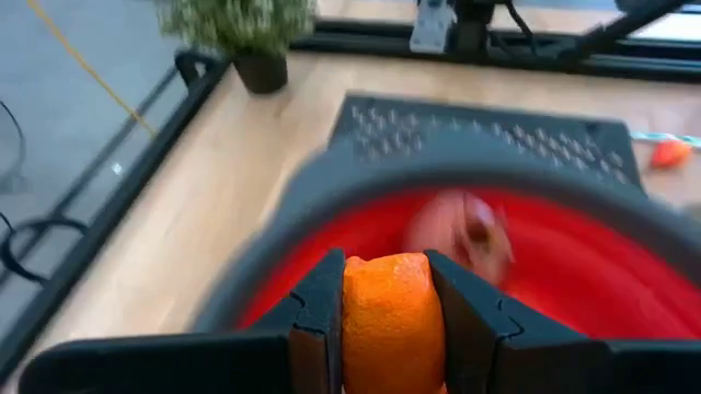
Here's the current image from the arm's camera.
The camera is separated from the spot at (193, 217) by 16.4 inches.
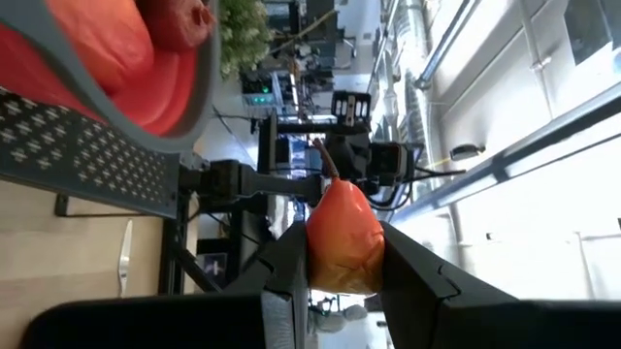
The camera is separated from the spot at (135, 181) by 11.6 inches.
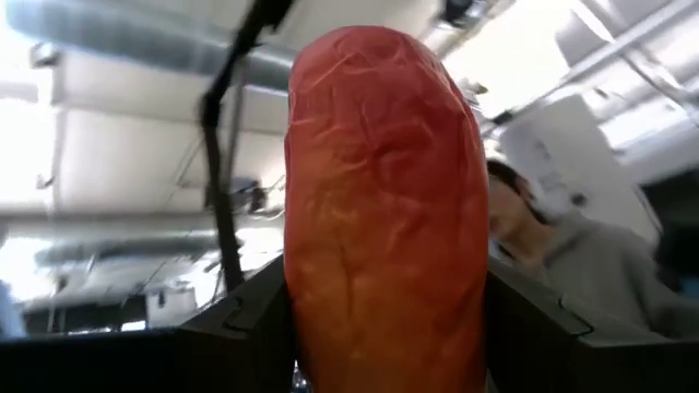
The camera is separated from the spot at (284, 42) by 94.1 inches.
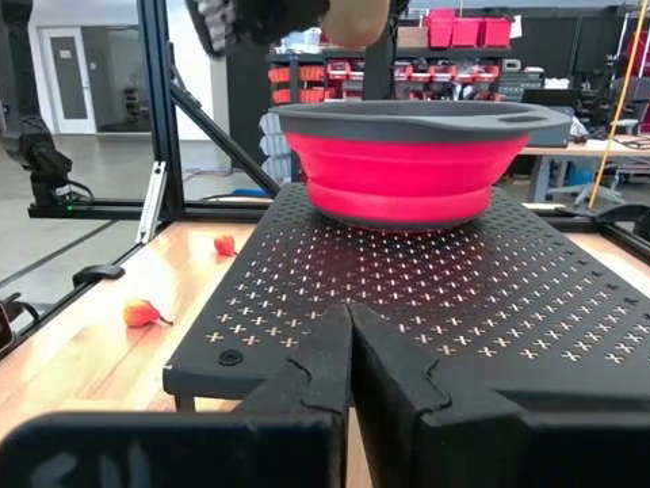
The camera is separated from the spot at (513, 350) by 7.6 inches.
